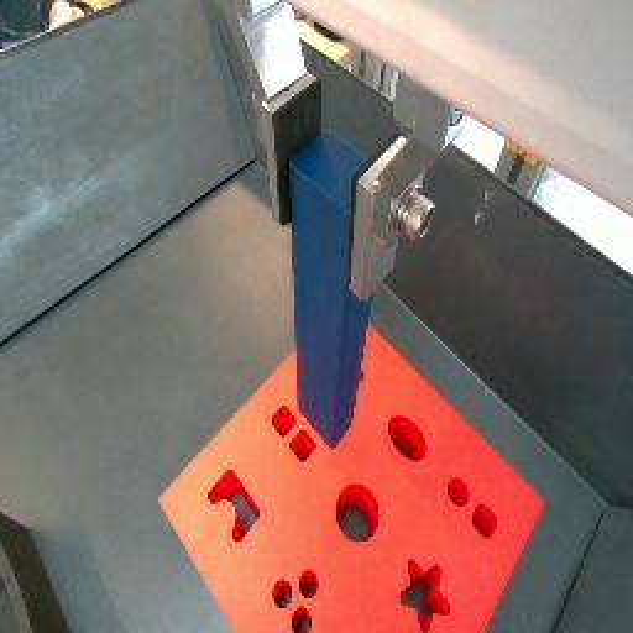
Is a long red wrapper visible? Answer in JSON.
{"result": false}
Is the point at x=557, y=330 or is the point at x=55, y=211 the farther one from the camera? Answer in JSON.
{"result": "point at x=55, y=211"}
